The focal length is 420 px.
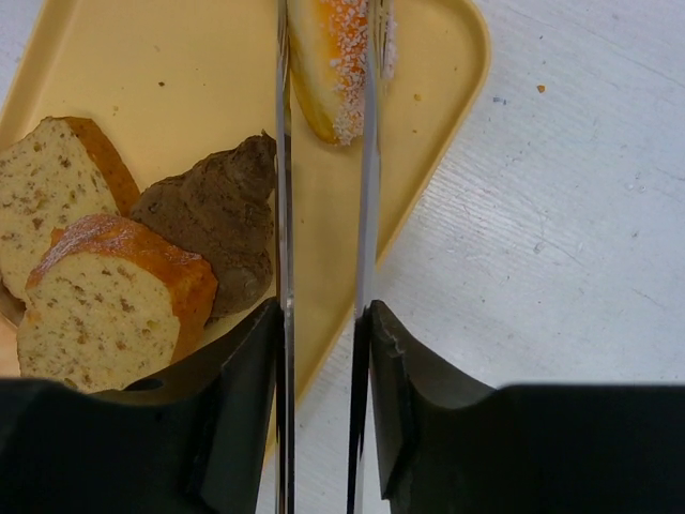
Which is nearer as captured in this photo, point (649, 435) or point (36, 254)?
point (649, 435)

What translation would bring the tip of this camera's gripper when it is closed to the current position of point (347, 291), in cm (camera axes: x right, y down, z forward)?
(0.9, -0.1, 7.9)

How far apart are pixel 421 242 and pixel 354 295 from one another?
4.5cm

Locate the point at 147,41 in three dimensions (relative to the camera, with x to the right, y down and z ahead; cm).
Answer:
(-10.6, -12.1, 22.5)

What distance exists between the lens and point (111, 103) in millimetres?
231

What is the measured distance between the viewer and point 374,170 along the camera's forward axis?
216 mm

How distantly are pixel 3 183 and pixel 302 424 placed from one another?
20.7 centimetres

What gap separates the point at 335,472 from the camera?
24.4 centimetres

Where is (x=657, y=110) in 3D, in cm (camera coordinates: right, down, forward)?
(15.4, -7.4, 20.2)

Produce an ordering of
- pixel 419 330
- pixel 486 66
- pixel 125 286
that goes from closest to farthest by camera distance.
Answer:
pixel 125 286 < pixel 486 66 < pixel 419 330

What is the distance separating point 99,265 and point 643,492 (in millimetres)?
178

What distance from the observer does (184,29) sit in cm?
22.2

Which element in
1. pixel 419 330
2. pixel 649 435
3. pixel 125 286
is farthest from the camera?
pixel 419 330

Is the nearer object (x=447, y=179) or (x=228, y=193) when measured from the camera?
(x=228, y=193)

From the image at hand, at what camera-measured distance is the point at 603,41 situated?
0.20 metres

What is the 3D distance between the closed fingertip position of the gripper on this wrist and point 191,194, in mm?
76

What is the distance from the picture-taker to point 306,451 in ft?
0.80

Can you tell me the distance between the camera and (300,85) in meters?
0.17

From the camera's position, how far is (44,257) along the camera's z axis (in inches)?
6.98

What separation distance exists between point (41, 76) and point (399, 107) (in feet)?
0.65

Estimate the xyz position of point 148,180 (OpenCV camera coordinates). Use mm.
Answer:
(-109, -47, 234)

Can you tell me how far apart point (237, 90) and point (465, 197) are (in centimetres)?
13.3

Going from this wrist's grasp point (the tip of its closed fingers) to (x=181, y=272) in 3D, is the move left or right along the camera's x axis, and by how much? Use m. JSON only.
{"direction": "left", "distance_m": 0.059}

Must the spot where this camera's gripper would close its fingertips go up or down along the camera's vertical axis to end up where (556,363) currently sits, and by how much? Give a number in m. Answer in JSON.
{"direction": "down", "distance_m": 0.037}

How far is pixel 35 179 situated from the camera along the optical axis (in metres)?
0.22

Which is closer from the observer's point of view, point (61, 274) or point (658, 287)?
point (61, 274)

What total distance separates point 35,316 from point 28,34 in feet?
0.56
